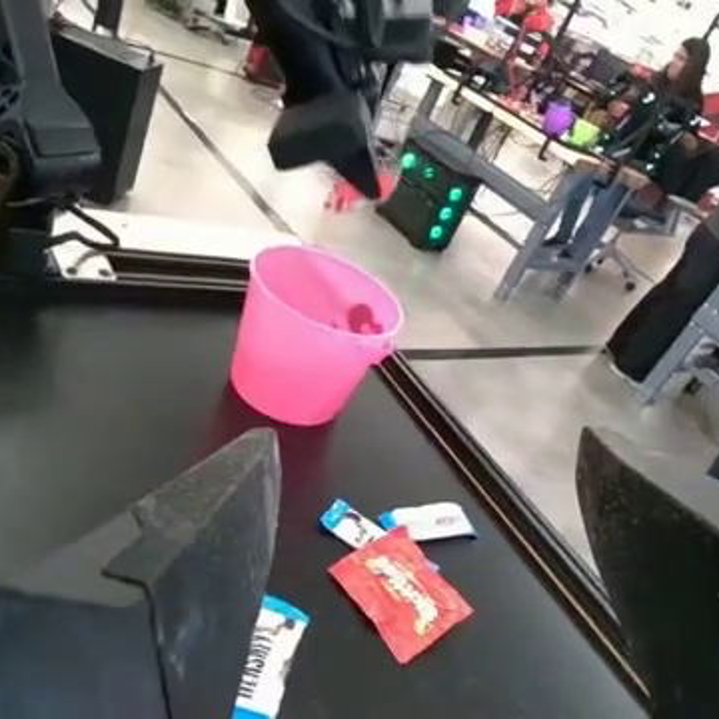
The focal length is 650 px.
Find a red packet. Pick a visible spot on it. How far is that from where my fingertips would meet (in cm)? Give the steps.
Where the fingertips would meet: at (427, 464), depth ≈ 10.9 cm
Red packet: at (386, 576), depth ≈ 47.6 cm
Ahead = object depth − fingertip depth = 47.6 − 10.9 = 36.7 cm
Right of the fingertips ≈ 0.6 cm
Down from the fingertips ≈ 14.5 cm
Distance = √(ahead² + right² + down²) = √(36.7² + 0.6² + 14.5²) = 39.5 cm
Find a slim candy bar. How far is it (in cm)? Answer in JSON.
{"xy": [282, 622], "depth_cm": 41.5}
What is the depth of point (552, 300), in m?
3.935
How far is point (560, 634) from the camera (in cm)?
51.5
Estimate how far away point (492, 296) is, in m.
3.581
